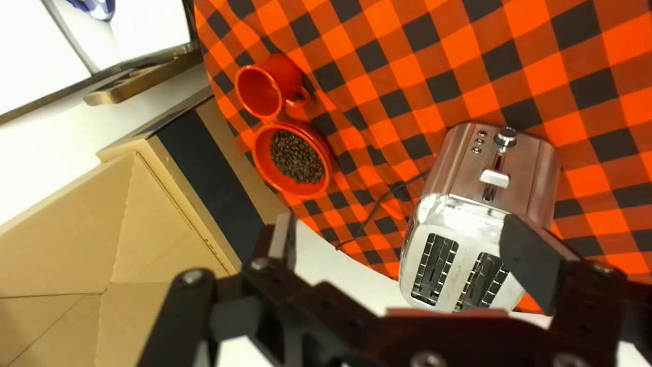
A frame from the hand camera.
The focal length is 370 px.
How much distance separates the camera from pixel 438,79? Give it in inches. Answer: Approximately 20.6 inches.
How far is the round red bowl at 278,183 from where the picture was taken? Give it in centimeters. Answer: Approximately 74.4 centimeters.
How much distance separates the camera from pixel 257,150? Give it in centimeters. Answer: Approximately 71.3 centimeters.
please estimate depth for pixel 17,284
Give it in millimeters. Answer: Approximately 801 millimeters.
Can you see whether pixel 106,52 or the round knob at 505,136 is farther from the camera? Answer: Pixel 106,52.
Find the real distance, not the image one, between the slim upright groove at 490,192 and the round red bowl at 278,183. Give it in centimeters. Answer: Approximately 42.7 centimeters.
